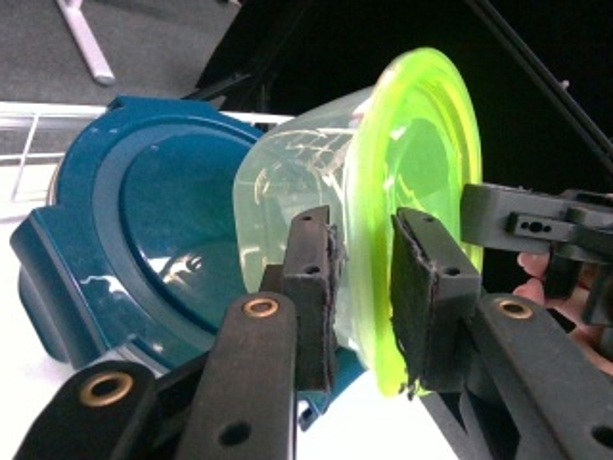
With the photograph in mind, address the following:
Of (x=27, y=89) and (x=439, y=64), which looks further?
(x=27, y=89)

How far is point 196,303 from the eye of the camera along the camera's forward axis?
0.489 feet

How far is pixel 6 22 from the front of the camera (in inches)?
58.47

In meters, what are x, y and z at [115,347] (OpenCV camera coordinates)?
(-0.055, 0.034, 0.121)

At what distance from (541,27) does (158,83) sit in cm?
140.0

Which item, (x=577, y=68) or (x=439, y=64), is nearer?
(x=439, y=64)

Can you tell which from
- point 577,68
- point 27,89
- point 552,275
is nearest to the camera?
point 552,275

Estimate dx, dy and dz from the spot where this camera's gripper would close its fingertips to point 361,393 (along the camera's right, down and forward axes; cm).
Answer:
(5.6, 20.2, 41.5)

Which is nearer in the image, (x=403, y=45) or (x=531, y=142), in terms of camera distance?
(x=531, y=142)

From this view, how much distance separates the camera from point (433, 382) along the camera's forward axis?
0.258 ft

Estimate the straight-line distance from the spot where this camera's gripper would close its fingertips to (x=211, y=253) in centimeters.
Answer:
7.6

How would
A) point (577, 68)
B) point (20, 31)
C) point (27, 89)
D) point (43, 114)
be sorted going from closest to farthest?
point (43, 114) < point (577, 68) < point (27, 89) < point (20, 31)

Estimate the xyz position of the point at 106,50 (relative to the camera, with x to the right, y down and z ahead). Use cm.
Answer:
(-78.3, -70.3, 165.6)

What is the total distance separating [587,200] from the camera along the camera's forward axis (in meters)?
0.20

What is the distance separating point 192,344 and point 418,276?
8.8 cm

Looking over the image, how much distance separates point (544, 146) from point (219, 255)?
1.11m

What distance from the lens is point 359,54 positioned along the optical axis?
1.32 metres

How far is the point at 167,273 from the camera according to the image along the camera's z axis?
0.487ft

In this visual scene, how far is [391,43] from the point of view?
125.0 cm

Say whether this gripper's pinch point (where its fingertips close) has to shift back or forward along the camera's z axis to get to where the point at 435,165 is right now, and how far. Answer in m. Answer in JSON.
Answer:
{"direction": "forward", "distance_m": 0.056}

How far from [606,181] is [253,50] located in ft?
3.95

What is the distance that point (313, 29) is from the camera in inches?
55.04

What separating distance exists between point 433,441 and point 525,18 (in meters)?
1.04

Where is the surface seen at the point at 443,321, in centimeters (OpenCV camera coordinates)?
(2.5, 1.6, 7.4)

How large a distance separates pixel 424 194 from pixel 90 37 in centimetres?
182.3

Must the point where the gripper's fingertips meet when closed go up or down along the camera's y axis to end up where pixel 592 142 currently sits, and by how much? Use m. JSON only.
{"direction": "up", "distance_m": 0.218}

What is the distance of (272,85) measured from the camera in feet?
5.04
